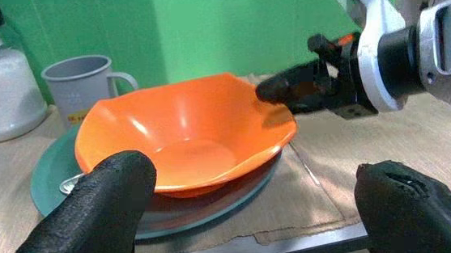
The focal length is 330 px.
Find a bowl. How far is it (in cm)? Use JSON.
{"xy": [205, 130], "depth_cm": 36.7}
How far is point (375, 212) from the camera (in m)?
0.088
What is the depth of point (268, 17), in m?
0.496
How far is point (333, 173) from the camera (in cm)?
32.2
